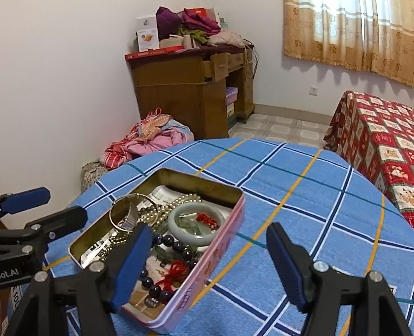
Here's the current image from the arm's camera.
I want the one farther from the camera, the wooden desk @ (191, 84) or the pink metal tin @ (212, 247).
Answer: The wooden desk
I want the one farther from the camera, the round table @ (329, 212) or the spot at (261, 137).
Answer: The spot at (261, 137)
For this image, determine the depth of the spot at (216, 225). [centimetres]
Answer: 26.7 centimetres
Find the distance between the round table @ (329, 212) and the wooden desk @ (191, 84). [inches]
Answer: 43.3 inches
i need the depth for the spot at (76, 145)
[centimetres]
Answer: 104.8 centimetres
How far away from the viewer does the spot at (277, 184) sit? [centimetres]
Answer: 32.4 centimetres
